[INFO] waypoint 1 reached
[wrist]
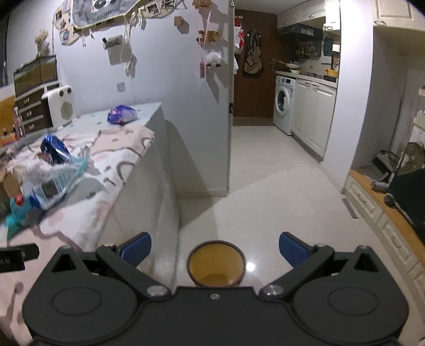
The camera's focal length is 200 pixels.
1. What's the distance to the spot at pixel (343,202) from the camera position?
1.450 m
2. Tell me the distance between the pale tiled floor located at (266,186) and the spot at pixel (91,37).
1.743 m
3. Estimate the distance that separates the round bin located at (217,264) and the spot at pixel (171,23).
1.338 m
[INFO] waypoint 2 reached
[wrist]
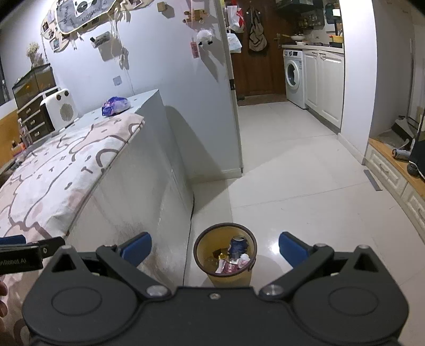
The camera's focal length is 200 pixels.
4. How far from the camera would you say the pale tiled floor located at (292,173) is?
1.405 m
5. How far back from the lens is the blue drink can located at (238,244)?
0.785 m
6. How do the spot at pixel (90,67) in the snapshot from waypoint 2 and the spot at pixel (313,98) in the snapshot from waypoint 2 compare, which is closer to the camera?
The spot at pixel (90,67) in the snapshot from waypoint 2
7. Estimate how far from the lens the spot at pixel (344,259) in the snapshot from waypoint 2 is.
0.073 m
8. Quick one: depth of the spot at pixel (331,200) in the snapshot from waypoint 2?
1.127 m
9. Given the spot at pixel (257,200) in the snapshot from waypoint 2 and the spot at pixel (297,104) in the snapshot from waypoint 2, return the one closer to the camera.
The spot at pixel (257,200) in the snapshot from waypoint 2
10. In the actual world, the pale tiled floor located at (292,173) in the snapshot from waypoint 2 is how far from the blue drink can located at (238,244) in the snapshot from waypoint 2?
0.848 m
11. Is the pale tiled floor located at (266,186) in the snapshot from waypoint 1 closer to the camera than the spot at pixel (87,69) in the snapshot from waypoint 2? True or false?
False
